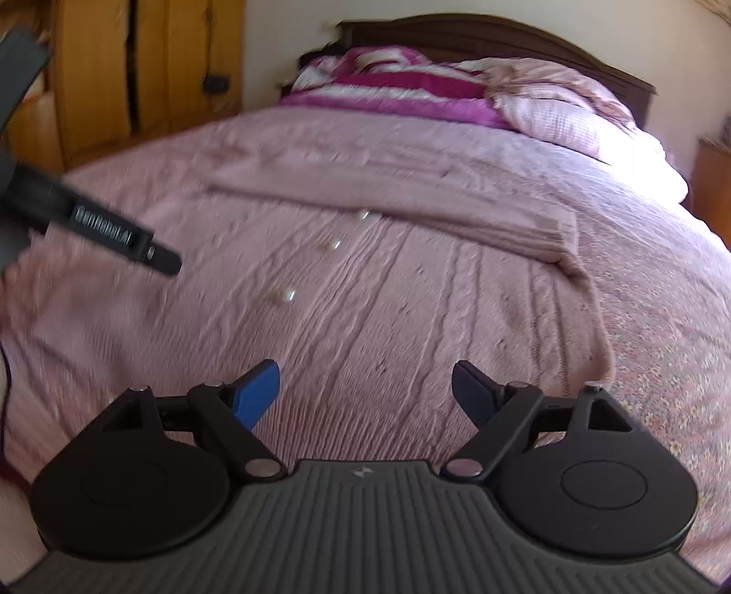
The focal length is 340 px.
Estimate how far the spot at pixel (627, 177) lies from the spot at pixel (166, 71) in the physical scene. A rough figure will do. That's roughly 2.61 m.
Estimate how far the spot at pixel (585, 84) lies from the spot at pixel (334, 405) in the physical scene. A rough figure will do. That's roughly 1.59 m.
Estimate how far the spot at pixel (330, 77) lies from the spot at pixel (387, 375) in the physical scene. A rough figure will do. That's roughly 2.16 m.
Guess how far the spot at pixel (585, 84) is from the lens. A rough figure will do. I'd say 1.04 m.
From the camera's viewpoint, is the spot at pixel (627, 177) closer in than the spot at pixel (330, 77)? yes
